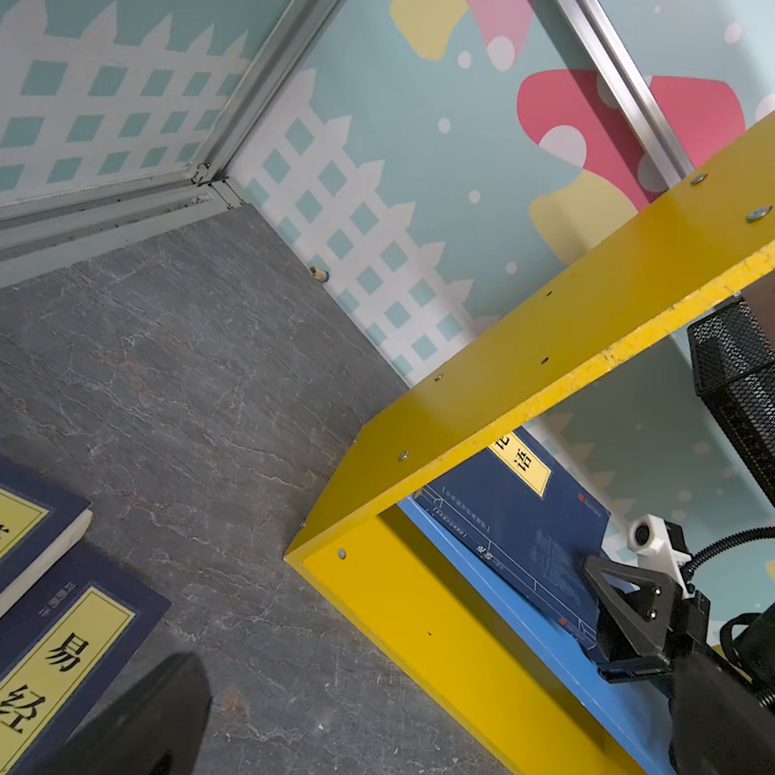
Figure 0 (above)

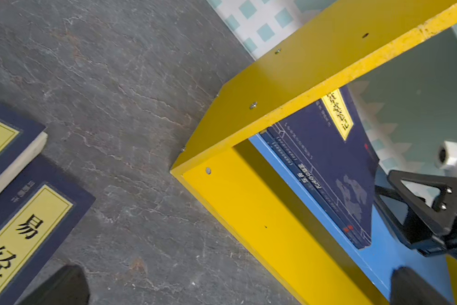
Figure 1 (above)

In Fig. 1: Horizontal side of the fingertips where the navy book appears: right
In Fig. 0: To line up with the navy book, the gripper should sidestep right.
